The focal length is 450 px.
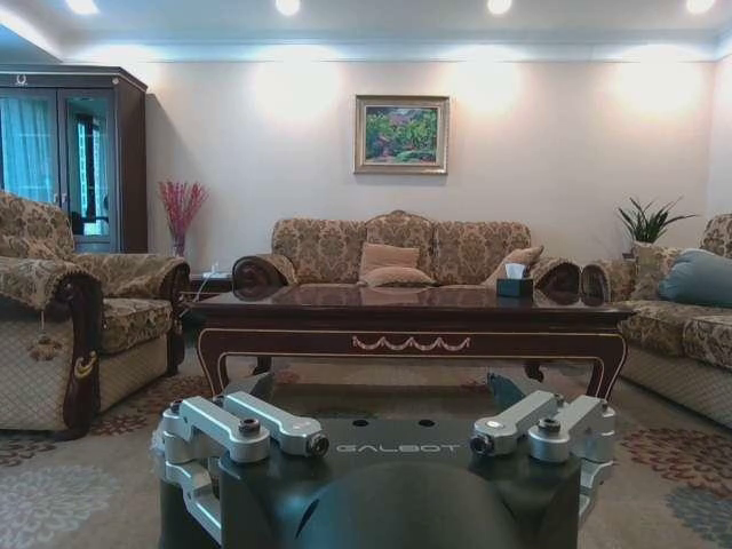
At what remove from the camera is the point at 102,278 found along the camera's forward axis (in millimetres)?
2363

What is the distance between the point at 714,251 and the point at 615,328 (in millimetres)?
1353

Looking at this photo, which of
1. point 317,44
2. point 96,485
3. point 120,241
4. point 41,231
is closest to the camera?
point 96,485

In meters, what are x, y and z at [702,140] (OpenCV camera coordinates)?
(2.894, -1.159, 3.748)

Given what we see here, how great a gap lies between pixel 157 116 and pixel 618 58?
12.903 ft

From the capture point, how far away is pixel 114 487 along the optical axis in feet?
4.41

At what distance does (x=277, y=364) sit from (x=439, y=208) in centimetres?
198.8

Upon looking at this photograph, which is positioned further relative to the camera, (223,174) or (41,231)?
(223,174)

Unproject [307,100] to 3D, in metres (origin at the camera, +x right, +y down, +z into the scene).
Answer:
(-0.451, -1.503, 3.791)

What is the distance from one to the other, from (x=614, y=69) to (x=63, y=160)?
454.5 centimetres

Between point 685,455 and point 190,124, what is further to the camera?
point 190,124

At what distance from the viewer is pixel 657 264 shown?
2456mm

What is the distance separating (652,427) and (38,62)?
16.385 feet

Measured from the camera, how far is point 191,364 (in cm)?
269.9

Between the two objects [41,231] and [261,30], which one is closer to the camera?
[41,231]

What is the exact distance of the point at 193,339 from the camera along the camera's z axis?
10.675ft

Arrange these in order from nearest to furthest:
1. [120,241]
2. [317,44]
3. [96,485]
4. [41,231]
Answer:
[96,485]
[41,231]
[120,241]
[317,44]

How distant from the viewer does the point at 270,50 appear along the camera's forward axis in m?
3.77

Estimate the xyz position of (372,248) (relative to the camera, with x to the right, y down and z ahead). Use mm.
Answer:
(94, -222, 3505)

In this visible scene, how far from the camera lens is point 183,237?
146.81 inches

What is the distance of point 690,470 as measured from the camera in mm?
1476

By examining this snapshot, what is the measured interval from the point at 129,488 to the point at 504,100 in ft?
12.30

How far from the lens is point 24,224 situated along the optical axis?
217.3 centimetres
